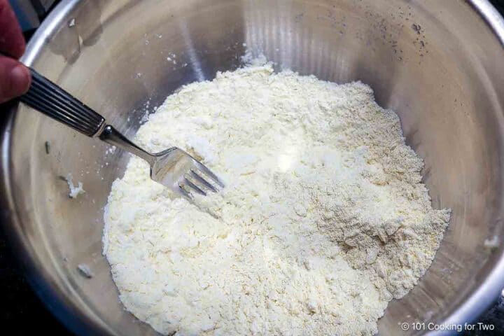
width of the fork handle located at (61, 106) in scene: 2 cm
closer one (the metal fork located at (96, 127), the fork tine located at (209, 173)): The metal fork
